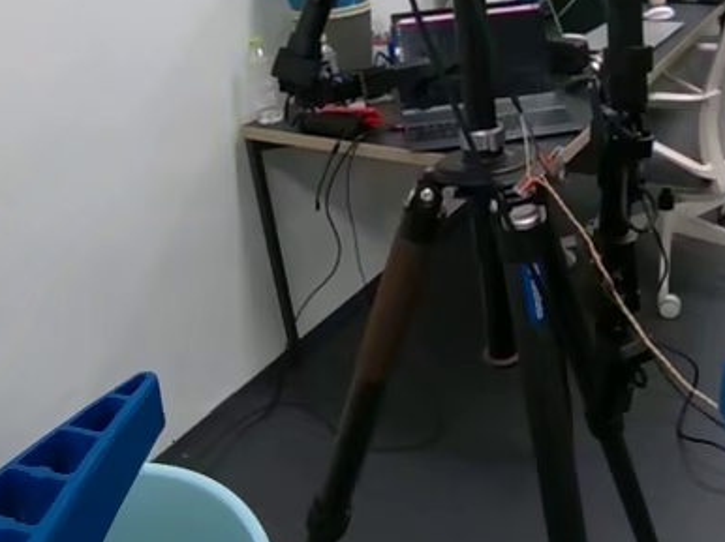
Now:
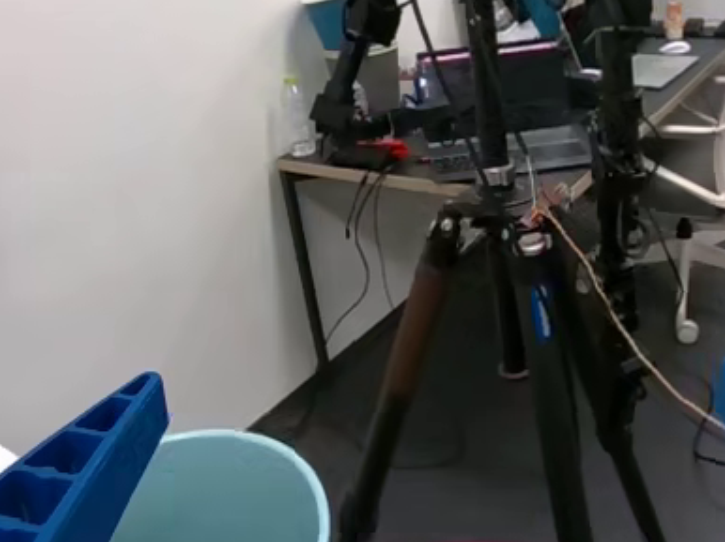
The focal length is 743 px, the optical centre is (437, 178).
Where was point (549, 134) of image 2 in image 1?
[531, 100]
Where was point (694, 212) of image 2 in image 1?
[676, 183]
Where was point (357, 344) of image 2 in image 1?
[329, 320]
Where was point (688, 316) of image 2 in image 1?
[670, 289]
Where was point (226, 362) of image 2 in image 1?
[189, 342]
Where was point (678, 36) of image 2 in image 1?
[662, 1]
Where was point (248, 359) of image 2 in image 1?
[214, 337]
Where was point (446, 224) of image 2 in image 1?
[426, 193]
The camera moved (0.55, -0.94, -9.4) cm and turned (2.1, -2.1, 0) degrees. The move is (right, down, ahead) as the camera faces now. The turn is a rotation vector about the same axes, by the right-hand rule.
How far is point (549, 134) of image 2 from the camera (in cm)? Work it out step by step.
Same point in image 1: (531, 100)
Lens distortion: small
Without the rotation = (531, 100) rotated by (-2.1, 2.1, 0) degrees = (558, 127)
Disparity in x = 558 - 549 = 9 px, too small to triangulate
Depth by eye ~ 182.7 cm
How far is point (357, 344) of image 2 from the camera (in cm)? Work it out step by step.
Same point in image 1: (329, 320)
Lens distortion: small
Without the rotation = (329, 320) rotated by (-2.1, 2.1, 0) degrees = (356, 348)
Disparity in y = 348 - 344 = 4 px, too small to triangulate
Depth by eye ~ 226.6 cm
